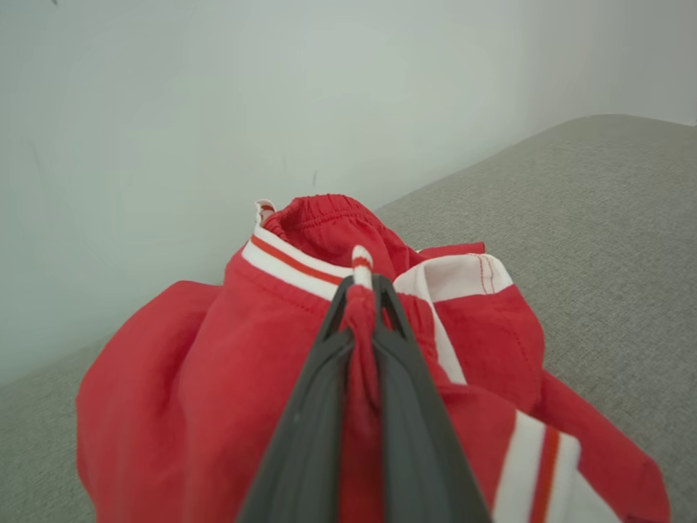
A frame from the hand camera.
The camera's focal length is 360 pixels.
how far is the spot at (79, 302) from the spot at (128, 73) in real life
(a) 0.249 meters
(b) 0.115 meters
a

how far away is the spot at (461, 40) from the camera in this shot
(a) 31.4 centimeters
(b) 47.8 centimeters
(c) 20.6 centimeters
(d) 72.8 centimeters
b

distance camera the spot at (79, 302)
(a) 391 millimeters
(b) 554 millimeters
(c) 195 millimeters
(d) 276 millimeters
a

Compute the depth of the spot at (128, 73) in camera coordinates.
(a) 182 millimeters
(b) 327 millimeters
b

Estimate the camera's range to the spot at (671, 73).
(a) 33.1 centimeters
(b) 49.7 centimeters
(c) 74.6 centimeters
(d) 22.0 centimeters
c

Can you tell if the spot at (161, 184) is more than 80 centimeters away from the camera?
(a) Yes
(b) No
b

